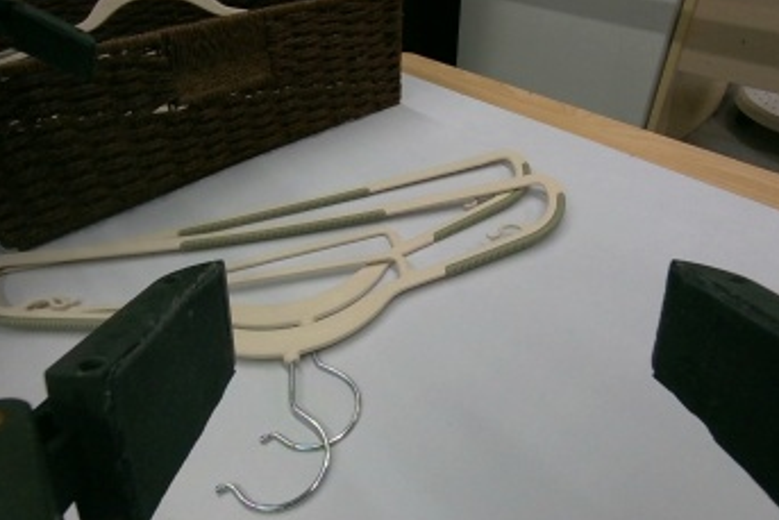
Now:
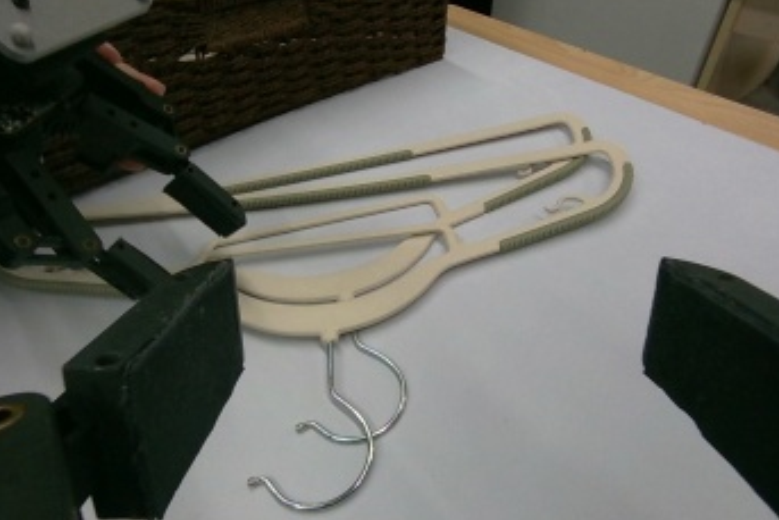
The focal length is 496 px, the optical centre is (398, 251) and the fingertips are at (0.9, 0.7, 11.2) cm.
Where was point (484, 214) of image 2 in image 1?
[434, 243]
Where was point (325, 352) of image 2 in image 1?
[287, 371]
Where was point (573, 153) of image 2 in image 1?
[514, 185]
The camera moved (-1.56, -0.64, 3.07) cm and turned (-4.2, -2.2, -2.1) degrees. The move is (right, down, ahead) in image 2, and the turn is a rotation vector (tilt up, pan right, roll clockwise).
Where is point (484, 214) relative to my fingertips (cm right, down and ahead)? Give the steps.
Match in image 1: (434, 243)
Lens distortion: small
With the camera's turn undone = (434, 243) rotated by (4.2, 2.2, 2.1) degrees = (454, 208)
Parallax in x = 454 - 484 = -30 px
Pixels from centre = 454 - 398 = 56 px
Depth = (focal length × move right - pixels from centre × move ahead) / parallax = (496 × (-1.56) - 56 × 3.07) / (-30) = (-773.76 - 171.92) / (-30) = -945.68 / (-30) = 31.5 cm
Right of the camera = (x - centre x) × depth / focal length = (484 - 398) × 31.5 / 496 = 5.5 cm
Down from the camera = (y - centre y) × depth / focal length = (214 - 251) × 31.5 / 496 = -2.3 cm
Offset = (right, down, depth) - fingertips = (5.5, -2.3, 31.5) - (0.9, 0.7, 11.2) = (4.6, -3.0, 20.3) cm
Is that point where the fingertips would close? no
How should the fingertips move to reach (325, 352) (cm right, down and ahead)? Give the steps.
Match in image 1: (287, 371)
Lens distortion: small
With the camera's turn undone = (287, 371) rotated by (4.2, 2.2, 2.1) degrees = (305, 329)
Parallax in y = 329 - 352 = -23 px
Pixels from centre = 329 - 251 = 78 px
Depth = (focal length × move down - pixels from centre × move ahead) / parallax = (496 × (-0.64) - 78 × 3.07) / (-23) = (-317.44 - 239.46) / (-23) = -556.9 / (-23) = 24.2 cm
Right of the camera = (x - centre x) × depth / focal length = (325 - 398) × 24.2 / 496 = -3.6 cm
Down from the camera = (y - centre y) × depth / focal length = (352 - 251) × 24.2 / 496 = 4.9 cm
Offset = (right, down, depth) - fingertips = (-3.6, 4.9, 24.2) - (0.9, 0.7, 11.2) = (-4.5, 4.2, 13.0) cm
Is that point where the fingertips would close? no
